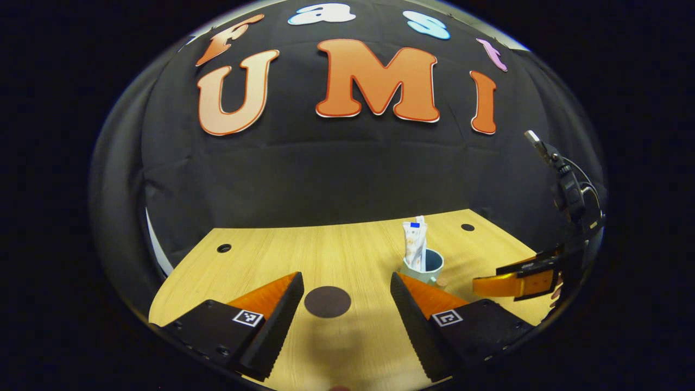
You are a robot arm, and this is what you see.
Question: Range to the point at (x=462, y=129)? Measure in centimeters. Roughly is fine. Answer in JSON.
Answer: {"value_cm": 48}

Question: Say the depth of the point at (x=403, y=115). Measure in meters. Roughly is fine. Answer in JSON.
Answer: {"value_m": 0.44}

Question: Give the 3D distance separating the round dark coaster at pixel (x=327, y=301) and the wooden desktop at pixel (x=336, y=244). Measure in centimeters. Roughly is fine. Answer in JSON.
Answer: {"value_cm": 23}

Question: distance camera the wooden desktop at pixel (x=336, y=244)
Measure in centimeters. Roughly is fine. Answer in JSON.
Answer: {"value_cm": 52}

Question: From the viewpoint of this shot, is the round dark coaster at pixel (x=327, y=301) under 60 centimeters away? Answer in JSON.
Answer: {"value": true}

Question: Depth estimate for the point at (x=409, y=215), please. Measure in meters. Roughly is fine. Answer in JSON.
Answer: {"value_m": 0.64}

